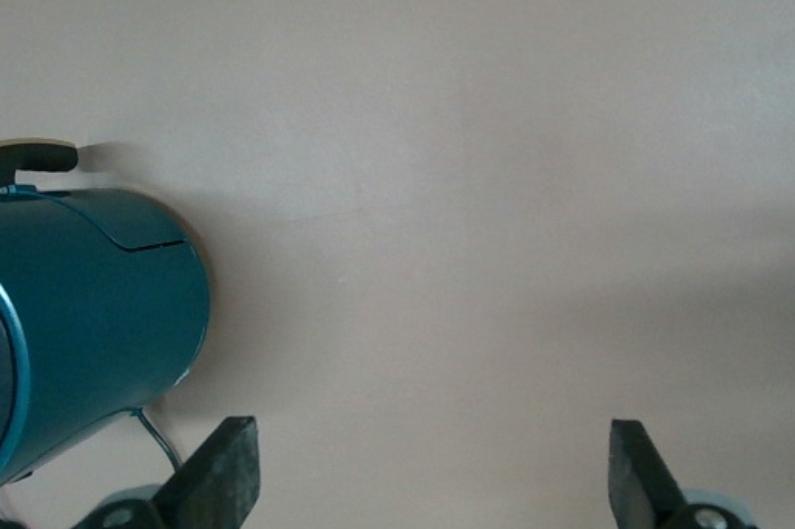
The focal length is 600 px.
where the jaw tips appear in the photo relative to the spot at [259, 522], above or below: Above.
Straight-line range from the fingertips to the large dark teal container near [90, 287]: 15.7 inches.
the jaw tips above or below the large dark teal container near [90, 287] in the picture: Below.
